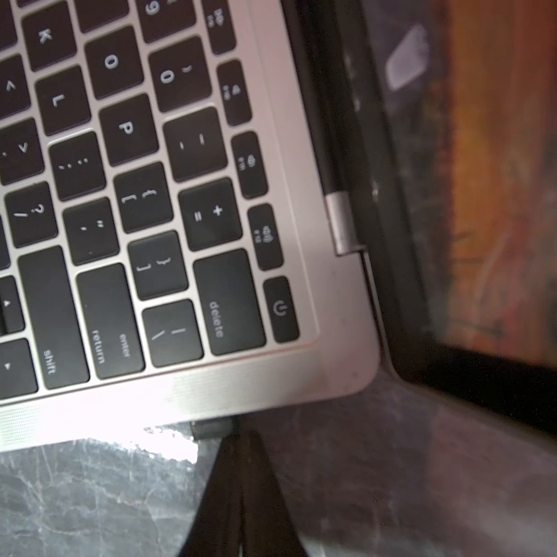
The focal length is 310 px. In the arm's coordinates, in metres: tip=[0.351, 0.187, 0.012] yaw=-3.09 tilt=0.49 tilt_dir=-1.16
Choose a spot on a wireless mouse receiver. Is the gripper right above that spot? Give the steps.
Wireless mouse receiver: pixel (211, 430)
Where the gripper would land: (240, 446)
Offset right in the image ~ -0.009 m
Offset up in the image ~ 0.004 m
Image right, in the arm's axes = (cos(yaw), sin(yaw)) = (cos(-3.09), sin(-3.09)) = (-0.999, -0.052)
Image up, in the arm's axes = (-sin(yaw), cos(yaw)) = (0.052, -0.999)
Move = offset right * image right + offset up * image up = -0.009 * (-0.999, -0.052) + 0.004 * (0.052, -0.999) = (0.009, -0.004) m
Target = tip + move = (0.351, 0.187) + (0.009, -0.004) = (0.360, 0.183) m
Distance to move = sqrt(0.009**2 + (-0.004)**2) = 0.010 m
Lined up (within 0.02 m)? 0.010 < 0.02, so yes
